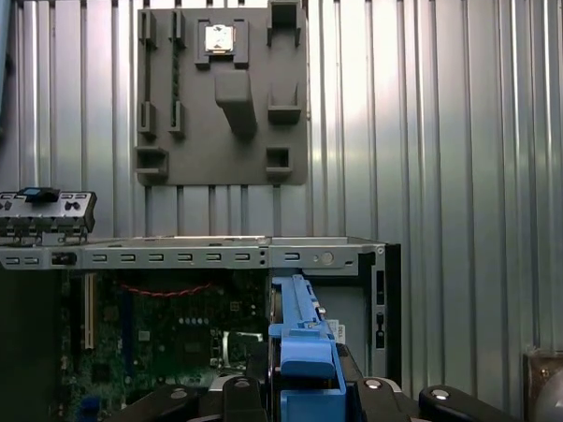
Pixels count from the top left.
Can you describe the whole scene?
An open metal computer case with a green circuit board inside sits on a ribbed, silvery metal surface. Beyond it is a grey plate with raised holders, one of which has a small square chip-like part in it. Blue and black parts of the gripper reach in from the bottom of the view.
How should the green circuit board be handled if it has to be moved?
Gently, by its edges
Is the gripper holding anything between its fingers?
It doesn't appear to be
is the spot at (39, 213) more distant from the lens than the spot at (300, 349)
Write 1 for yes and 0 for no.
1
